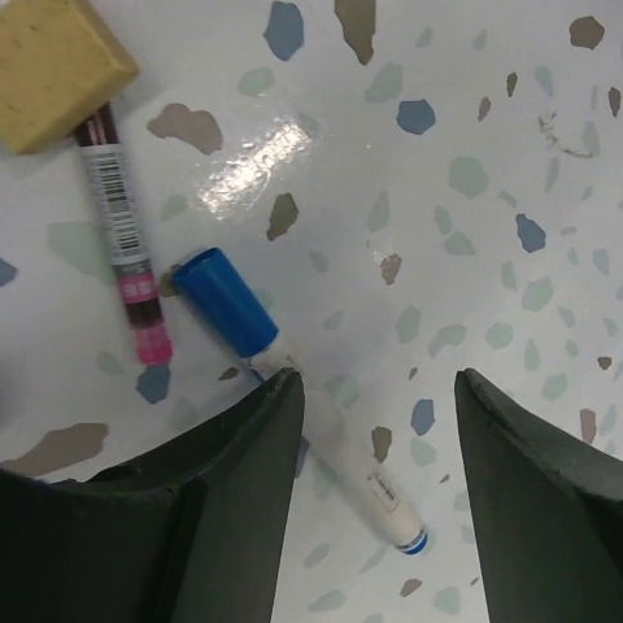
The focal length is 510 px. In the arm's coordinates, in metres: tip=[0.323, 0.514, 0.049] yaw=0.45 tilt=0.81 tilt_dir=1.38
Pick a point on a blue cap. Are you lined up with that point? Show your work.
Blue cap: pixel (227, 303)
Going straight down, the gripper lands at: (324, 348)
Gap right in the picture ≈ -0.036 m
Gap up in the picture ≈ 0.023 m
Picture right, in the arm's axes = (cos(yaw), sin(yaw)) = (cos(0.45), sin(0.45)) = (0.900, 0.435)
Picture up, in the arm's axes = (-sin(yaw), cos(yaw)) = (-0.435, 0.900)
Move = gap right × picture right + gap up × picture up = -0.036 × (0.900, 0.435) + 0.023 × (-0.435, 0.900) = (-0.042, 0.005) m
Target = tip + move = (0.323, 0.514) + (-0.042, 0.005) = (0.281, 0.519) m
Distance to move = √((-0.042)² + 0.005²) = 0.042 m
Lined up (within 0.02 m)? 0.042 ≥ 0.02, so no
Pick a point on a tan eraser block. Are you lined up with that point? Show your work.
Tan eraser block: pixel (40, 53)
Going straight down, the gripper lands at: (324, 348)
Gap right in the picture ≈ -0.072 m
Gap up in the picture ≈ 0.081 m
Picture right, in the arm's axes = (cos(yaw), sin(yaw)) = (cos(0.45), sin(0.45)) = (0.900, 0.435)
Picture up, in the arm's axes = (-sin(yaw), cos(yaw)) = (-0.435, 0.900)
Move = gap right × picture right + gap up × picture up = -0.072 × (0.900, 0.435) + 0.081 × (-0.435, 0.900) = (-0.100, 0.042) m
Target = tip + move = (0.323, 0.514) + (-0.100, 0.042) = (0.223, 0.556) m
Distance to move = √((-0.100)² + 0.042²) = 0.108 m
Lined up (within 0.02 m)? 0.108 ≥ 0.02, so no
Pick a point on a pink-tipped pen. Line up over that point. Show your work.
Pink-tipped pen: pixel (122, 240)
Going straight down, the gripper lands at: (324, 348)
Gap right in the picture ≈ -0.060 m
Gap up in the picture ≈ 0.041 m
Picture right, in the arm's axes = (cos(yaw), sin(yaw)) = (cos(0.45), sin(0.45)) = (0.900, 0.435)
Picture up, in the arm's axes = (-sin(yaw), cos(yaw)) = (-0.435, 0.900)
Move = gap right × picture right + gap up × picture up = -0.060 × (0.900, 0.435) + 0.041 × (-0.435, 0.900) = (-0.072, 0.011) m
Target = tip + move = (0.323, 0.514) + (-0.072, 0.011) = (0.251, 0.525) m
Distance to move = √((-0.072)² + 0.011²) = 0.073 m
Lined up before moving (within 0.02 m)? 0.073 ≥ 0.02, so no
